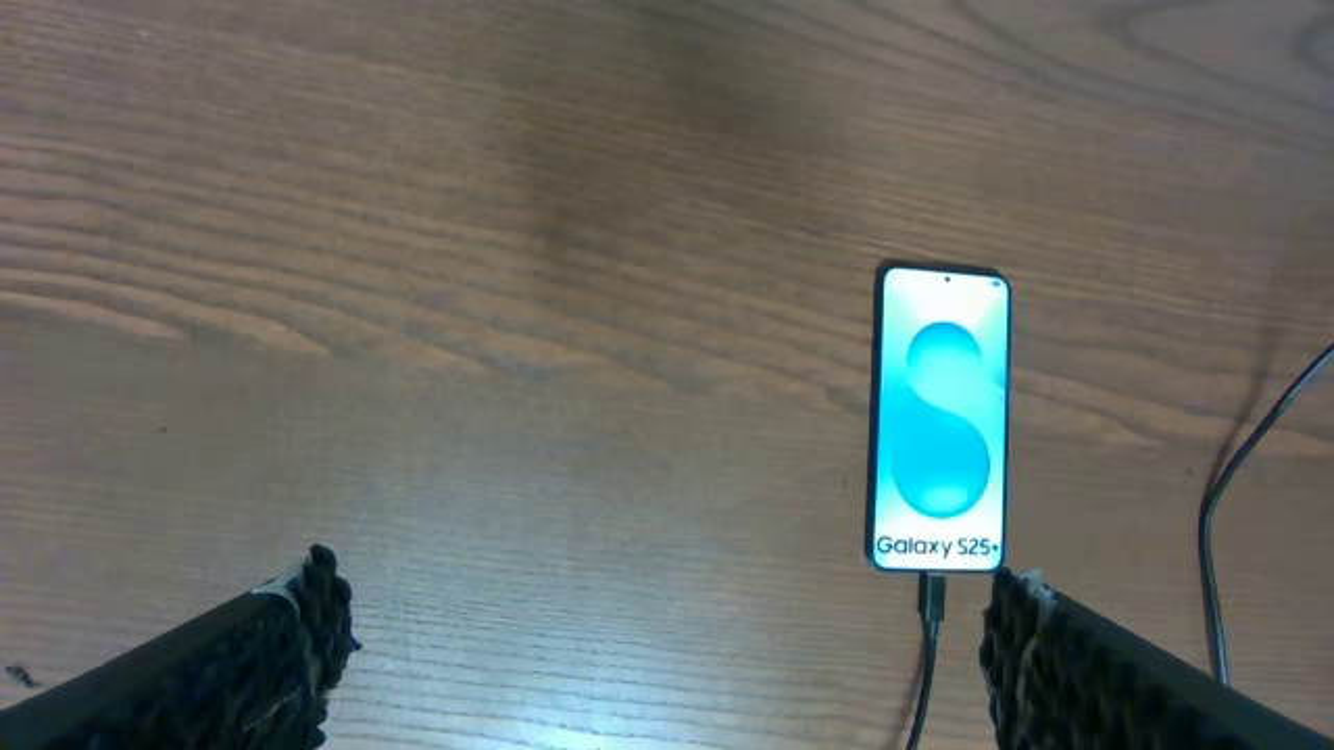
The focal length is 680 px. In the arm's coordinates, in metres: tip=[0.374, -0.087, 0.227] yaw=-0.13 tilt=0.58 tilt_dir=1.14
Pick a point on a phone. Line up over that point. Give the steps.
Phone: at (939, 501)
Going straight down, the gripper lands at: (574, 491)
Error right in the picture ≈ 0.187 m
Error up in the picture ≈ -0.005 m
Picture right, in the arm's axes = (cos(yaw), sin(yaw)) = (cos(-0.13), sin(-0.13)) = (0.992, -0.130)
Picture up, in the arm's axes = (-sin(yaw), cos(yaw)) = (0.130, 0.992)
Move = error right * picture right + error up * picture up = 0.187 * (0.992, -0.130) + (-0.005) * (0.130, 0.992) = (0.185, -0.029) m
New position = tip + move = (0.374, -0.087) + (0.185, -0.029) = (0.559, -0.116) m
Distance to move = sqrt(0.185^2 + (-0.029)^2) = 0.187 m
Lined up to begin with (within 0.02 m)? 0.187 >= 0.02, so no
